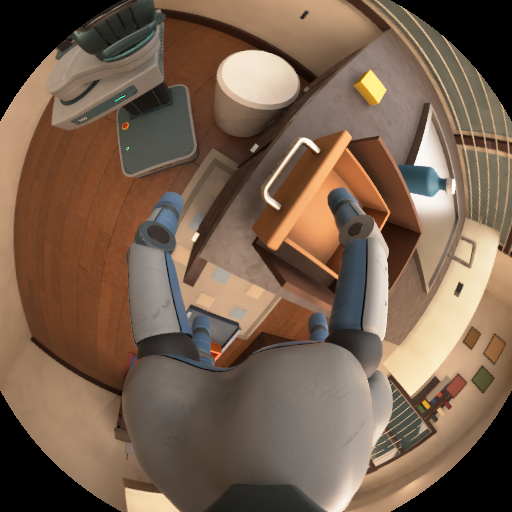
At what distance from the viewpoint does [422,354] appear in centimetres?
72.1

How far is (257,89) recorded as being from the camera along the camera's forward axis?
1.672 ft

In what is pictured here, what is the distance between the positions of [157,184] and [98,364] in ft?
8.529

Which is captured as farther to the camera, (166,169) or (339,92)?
(166,169)

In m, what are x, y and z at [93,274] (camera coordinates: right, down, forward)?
(-1.419, 0.162, 1.046)

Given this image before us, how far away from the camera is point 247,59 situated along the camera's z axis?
425 millimetres

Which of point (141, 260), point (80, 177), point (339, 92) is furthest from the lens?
point (80, 177)

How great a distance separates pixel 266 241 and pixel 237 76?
0.812 m

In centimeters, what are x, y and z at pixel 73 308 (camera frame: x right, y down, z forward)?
(-196.2, 56.4, 106.5)

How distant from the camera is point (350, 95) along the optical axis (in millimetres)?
233

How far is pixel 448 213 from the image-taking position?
496 millimetres

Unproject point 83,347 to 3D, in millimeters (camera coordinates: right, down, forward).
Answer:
(-2277, 1208, 1245)

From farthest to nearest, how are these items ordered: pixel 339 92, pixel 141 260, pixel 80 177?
1. pixel 80 177
2. pixel 339 92
3. pixel 141 260

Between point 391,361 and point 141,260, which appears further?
point 391,361

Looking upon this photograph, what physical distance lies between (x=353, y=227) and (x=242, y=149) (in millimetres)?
1207

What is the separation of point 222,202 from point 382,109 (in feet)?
1.889

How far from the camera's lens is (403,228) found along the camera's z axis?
27.0cm

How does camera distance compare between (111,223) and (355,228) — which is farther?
(111,223)

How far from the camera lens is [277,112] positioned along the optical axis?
0.641 m

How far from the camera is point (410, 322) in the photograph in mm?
798

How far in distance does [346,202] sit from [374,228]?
41mm

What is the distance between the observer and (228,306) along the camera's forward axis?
1453 mm

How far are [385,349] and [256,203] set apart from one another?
310.3 centimetres
